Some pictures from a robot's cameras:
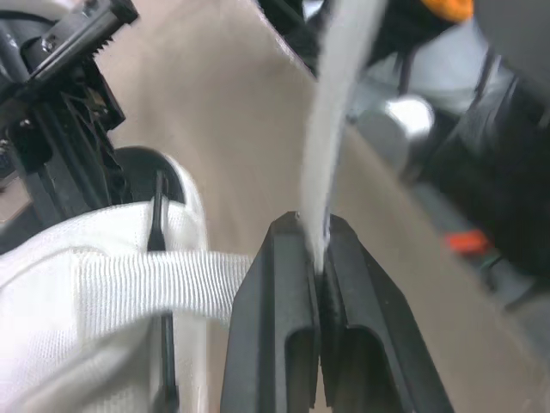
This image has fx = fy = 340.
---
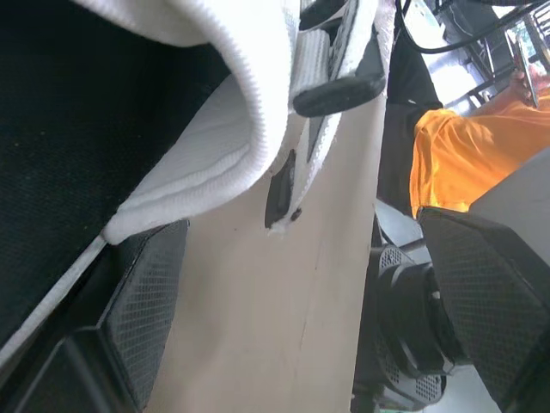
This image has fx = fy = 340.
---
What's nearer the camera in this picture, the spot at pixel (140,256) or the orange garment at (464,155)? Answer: spot at pixel (140,256)
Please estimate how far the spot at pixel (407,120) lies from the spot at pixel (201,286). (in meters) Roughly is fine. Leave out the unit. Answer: 0.89
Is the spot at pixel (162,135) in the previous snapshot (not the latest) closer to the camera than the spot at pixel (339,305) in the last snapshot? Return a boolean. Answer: False
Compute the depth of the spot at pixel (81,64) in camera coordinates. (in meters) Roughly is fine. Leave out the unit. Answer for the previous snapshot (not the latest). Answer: 0.13
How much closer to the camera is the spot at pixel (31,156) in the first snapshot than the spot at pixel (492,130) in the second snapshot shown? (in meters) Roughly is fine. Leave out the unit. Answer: 0.72
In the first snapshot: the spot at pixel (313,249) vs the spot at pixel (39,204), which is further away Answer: spot at pixel (39,204)
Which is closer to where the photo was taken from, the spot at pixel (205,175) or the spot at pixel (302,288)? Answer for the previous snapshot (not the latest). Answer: spot at pixel (302,288)
